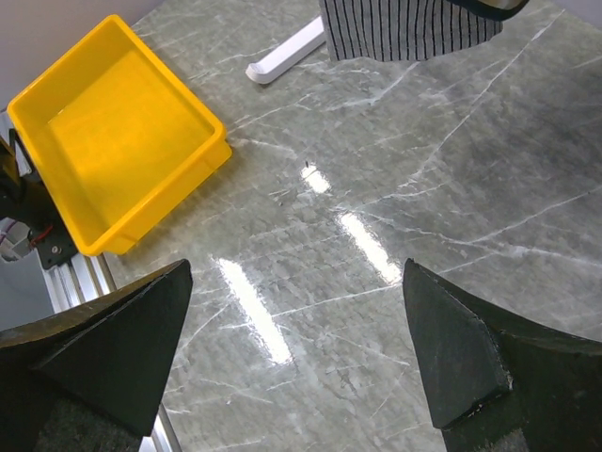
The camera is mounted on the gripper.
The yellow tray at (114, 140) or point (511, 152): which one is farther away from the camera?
the yellow tray at (114, 140)
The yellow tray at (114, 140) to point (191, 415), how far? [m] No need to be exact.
0.45 m
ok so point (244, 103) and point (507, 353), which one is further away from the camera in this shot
point (244, 103)
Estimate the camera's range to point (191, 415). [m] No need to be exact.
0.43 m
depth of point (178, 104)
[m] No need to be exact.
0.60 m
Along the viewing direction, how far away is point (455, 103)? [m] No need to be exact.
0.47 m
